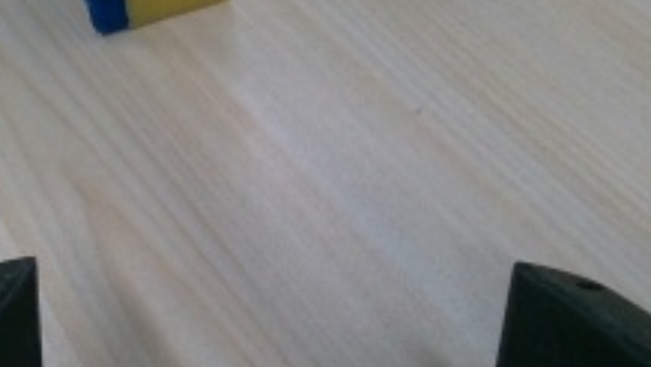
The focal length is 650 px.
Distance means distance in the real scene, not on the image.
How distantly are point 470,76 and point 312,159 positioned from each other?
4.1 cm

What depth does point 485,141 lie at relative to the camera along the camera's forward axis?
0.146 metres

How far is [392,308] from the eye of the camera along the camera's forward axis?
0.126 metres

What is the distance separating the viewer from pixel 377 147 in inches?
5.64

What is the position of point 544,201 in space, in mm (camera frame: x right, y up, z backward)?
(43, -4, -140)

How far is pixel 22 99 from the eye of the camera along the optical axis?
0.143 meters

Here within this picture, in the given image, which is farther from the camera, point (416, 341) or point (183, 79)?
point (183, 79)

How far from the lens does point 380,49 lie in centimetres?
15.7

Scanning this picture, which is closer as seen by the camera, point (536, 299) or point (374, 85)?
point (536, 299)

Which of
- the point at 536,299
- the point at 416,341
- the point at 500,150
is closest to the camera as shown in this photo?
the point at 536,299

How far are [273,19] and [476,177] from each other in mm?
60

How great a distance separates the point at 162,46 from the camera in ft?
0.502

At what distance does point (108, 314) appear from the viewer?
0.393 feet

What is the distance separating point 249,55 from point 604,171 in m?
0.079

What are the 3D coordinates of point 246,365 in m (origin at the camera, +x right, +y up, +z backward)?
(-0.015, -0.034, -0.118)

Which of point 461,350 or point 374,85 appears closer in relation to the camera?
point 461,350

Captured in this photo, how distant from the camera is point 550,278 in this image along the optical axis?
8.9 centimetres

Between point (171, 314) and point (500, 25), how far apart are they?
100mm

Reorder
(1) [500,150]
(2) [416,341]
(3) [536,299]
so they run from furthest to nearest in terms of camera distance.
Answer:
1. (1) [500,150]
2. (2) [416,341]
3. (3) [536,299]

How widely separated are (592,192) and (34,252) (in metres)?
0.114

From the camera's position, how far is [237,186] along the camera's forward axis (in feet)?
0.446

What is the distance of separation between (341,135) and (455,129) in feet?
0.079

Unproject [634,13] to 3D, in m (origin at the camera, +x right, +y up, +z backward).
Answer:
(0.068, 0.038, -0.166)
